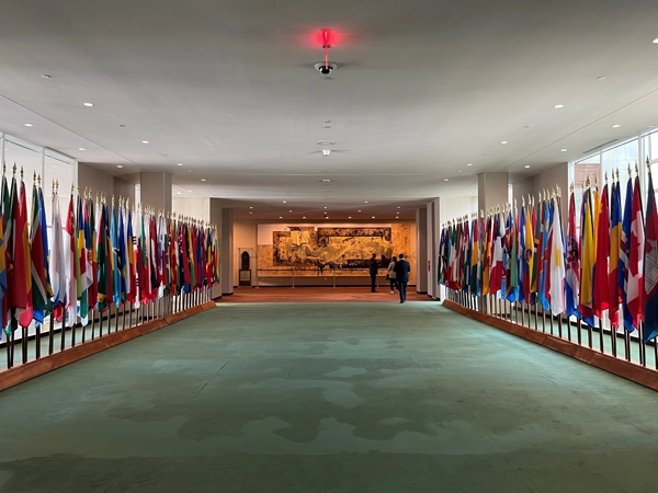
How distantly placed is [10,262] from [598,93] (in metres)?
8.32

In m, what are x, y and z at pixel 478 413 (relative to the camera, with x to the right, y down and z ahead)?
(1.50, 1.67, 5.51)

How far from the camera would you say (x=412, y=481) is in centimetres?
380

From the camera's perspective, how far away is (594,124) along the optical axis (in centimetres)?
973

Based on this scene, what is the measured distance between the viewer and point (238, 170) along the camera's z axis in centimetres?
1454

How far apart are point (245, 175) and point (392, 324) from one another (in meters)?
5.98

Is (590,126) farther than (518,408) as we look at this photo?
Yes

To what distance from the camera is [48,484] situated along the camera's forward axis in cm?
381

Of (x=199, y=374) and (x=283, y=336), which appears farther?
(x=283, y=336)

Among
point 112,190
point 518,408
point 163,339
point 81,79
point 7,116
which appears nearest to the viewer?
point 518,408

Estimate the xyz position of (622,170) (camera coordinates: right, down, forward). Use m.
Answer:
(6.28, -1.63, 11.79)

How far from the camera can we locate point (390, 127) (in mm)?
9883

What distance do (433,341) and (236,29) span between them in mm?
6900

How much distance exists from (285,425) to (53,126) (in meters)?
7.37

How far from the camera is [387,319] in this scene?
14.2 meters

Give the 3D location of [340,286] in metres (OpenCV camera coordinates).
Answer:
(0.67, 2.32, 31.86)

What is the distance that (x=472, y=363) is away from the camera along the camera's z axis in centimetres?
823

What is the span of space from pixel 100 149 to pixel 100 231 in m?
2.76

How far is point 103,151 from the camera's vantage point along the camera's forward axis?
1193cm

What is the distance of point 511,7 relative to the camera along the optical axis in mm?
5113

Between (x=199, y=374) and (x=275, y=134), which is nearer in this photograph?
(x=199, y=374)

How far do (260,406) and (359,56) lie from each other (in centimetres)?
411

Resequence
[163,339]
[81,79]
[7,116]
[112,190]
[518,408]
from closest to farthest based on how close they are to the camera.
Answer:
[518,408] → [81,79] → [7,116] → [163,339] → [112,190]
